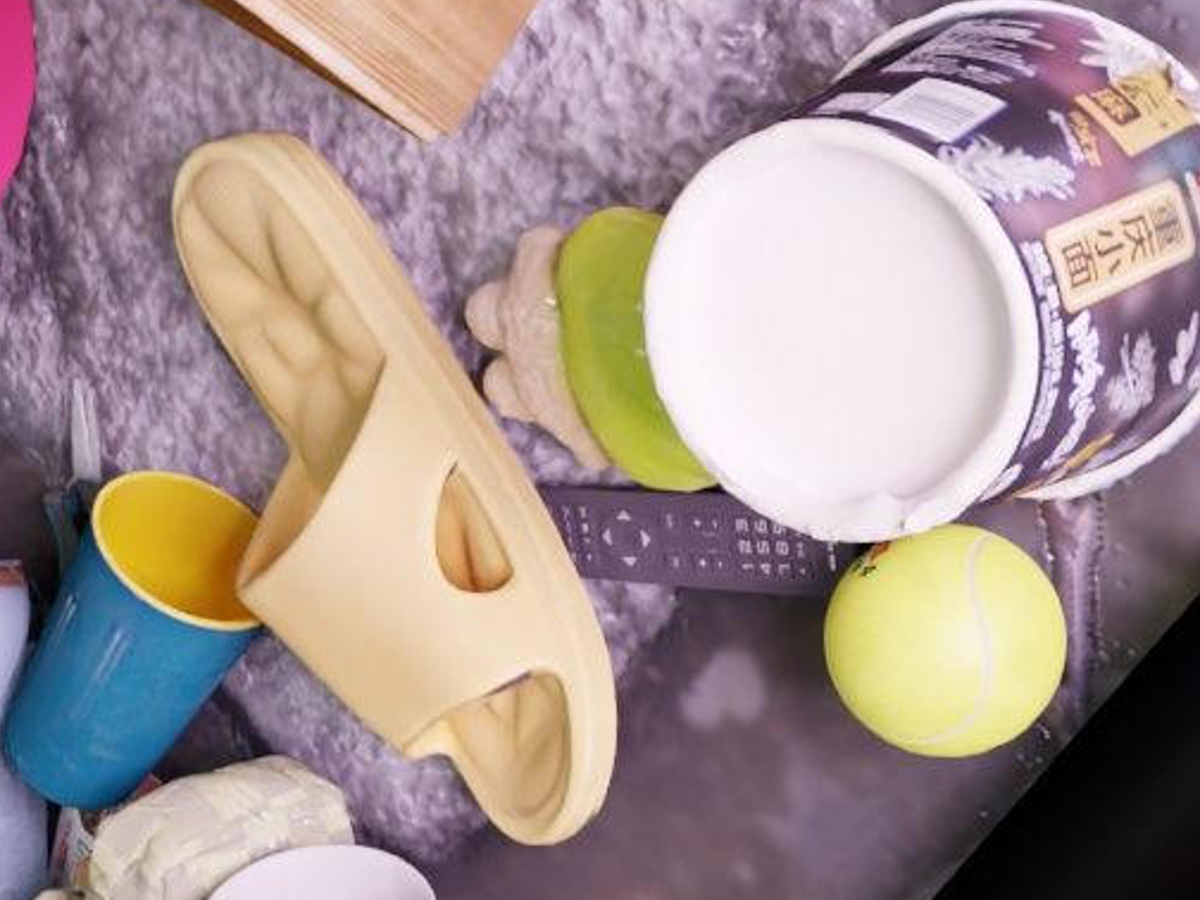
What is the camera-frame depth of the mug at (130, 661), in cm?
82.6
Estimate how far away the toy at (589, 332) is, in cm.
66.7
